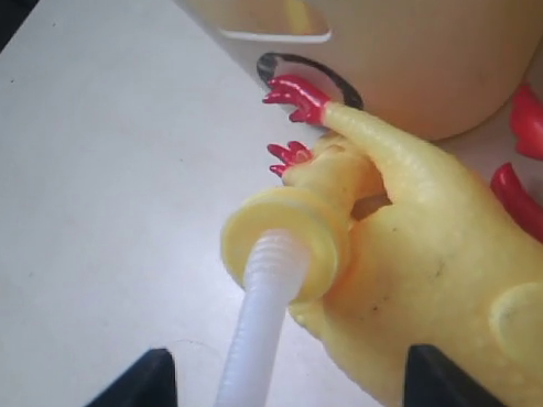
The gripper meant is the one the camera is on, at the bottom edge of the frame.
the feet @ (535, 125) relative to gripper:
9 cm right / 4 cm up / 10 cm forward.
